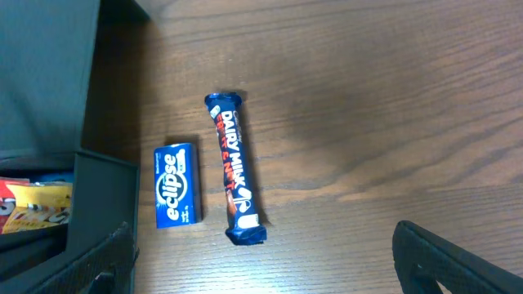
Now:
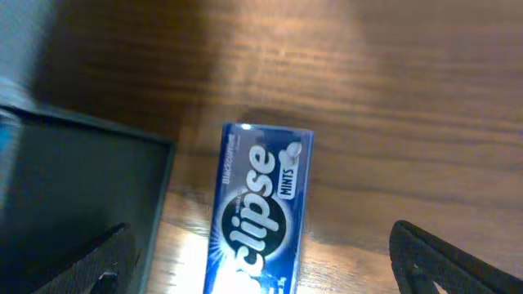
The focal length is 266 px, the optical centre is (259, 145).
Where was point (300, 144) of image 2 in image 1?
[183, 149]
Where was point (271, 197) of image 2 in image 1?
[176, 173]
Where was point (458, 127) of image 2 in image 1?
[260, 125]
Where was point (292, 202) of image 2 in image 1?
[184, 174]
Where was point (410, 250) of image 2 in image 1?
on the gripper
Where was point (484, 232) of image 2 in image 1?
[280, 168]
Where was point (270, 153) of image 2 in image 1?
[172, 156]
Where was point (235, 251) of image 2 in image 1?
[165, 200]
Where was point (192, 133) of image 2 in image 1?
[146, 160]
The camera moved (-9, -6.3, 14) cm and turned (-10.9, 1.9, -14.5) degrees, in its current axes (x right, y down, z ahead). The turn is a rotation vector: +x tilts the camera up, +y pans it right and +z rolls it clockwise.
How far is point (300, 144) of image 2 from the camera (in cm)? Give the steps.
In image 1: (183, 149)
Lens distortion: small
With the camera's turn undone = (183, 149) rotated by (10.9, -1.9, 14.5) degrees = (180, 77)
Shift in x = 180 - 300 = -120 px
Pixels from centre = 180 - 259 = -79 px
Depth = (focal length * move right - pixels from centre * move ahead) / shift = (266 * (-9) - (-79) * 14) / (-120) = (-2394 - (-1106)) / (-120) = -1288 / (-120) = 10.7 cm
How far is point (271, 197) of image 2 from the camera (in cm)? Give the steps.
In image 1: (176, 173)
Lens distortion: small
With the camera's turn undone = (176, 173) rotated by (10.9, -1.9, 14.5) degrees = (168, 100)
Shift in x = 168 - 271 = -103 px
Pixels from centre = 168 - 259 = -91 px
Depth = (focal length * move right - pixels from centre * move ahead) / shift = (266 * (-9) - (-91) * 14) / (-103) = (-2394 - (-1274)) / (-103) = -1120 / (-103) = 10.9 cm
